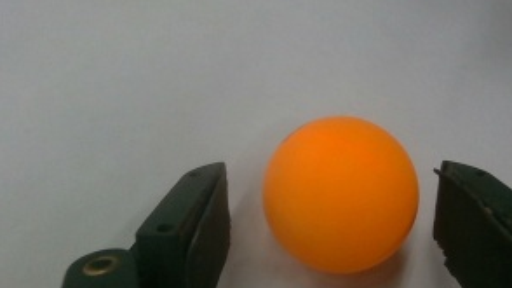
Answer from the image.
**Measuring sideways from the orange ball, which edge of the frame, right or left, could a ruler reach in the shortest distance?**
right

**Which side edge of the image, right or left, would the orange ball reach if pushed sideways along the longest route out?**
left

